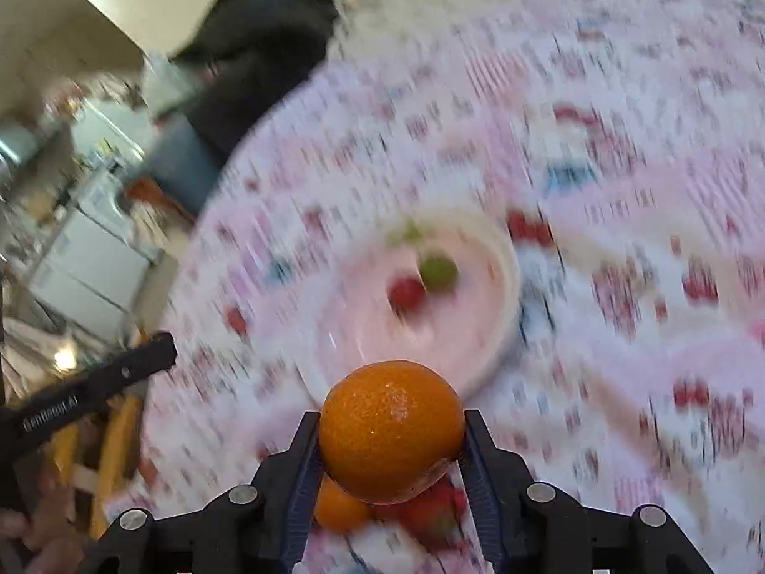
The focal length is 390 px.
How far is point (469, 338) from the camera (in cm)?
28.4
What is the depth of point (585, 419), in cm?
20.1
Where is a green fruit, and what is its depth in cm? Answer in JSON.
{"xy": [437, 270], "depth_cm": 30.5}
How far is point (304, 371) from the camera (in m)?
0.316
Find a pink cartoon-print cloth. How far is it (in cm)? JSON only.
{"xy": [689, 166], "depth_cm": 21.9}
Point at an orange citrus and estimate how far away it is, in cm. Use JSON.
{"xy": [392, 420], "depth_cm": 9.8}
